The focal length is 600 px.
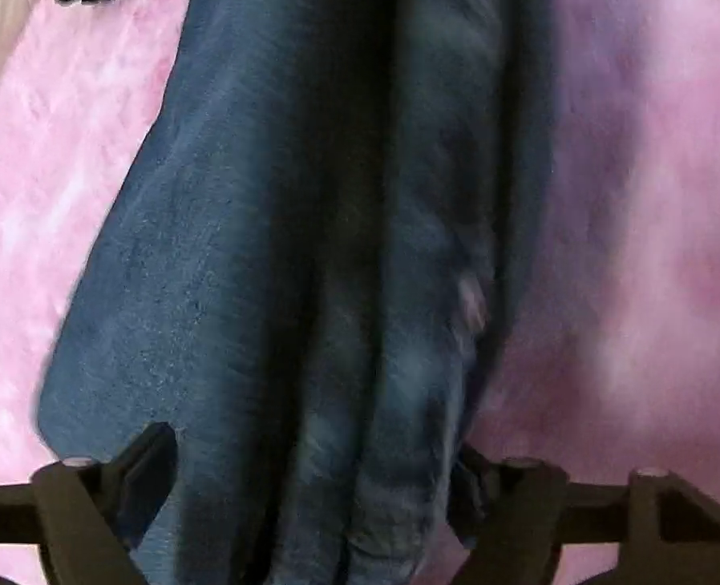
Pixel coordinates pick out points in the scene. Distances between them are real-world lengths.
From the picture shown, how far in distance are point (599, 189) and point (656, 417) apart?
7.9 cm

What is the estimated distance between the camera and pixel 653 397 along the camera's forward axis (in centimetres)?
17.2

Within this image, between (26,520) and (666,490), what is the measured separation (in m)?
0.11

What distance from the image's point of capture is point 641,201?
18.7 cm

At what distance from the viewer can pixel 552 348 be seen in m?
0.19

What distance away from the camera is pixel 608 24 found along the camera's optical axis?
0.20m

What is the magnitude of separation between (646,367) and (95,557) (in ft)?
0.55

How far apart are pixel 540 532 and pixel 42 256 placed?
47.4 cm

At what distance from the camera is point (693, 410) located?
163 mm

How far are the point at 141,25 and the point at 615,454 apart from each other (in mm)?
428

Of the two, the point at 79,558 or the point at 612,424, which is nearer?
the point at 79,558

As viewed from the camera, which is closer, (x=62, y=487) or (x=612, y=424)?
(x=62, y=487)

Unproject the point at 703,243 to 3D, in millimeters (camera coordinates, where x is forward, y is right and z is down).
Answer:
(172, 112, -16)

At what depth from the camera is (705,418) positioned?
16.0 cm

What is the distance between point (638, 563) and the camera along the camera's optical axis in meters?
0.07

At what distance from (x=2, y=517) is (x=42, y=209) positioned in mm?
451

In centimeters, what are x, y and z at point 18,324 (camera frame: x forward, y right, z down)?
(45.6, -29.3, 2.6)

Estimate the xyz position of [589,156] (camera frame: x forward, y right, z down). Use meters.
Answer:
(0.198, 0.082, -0.048)

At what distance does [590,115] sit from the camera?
20.1 cm

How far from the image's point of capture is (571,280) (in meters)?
0.20
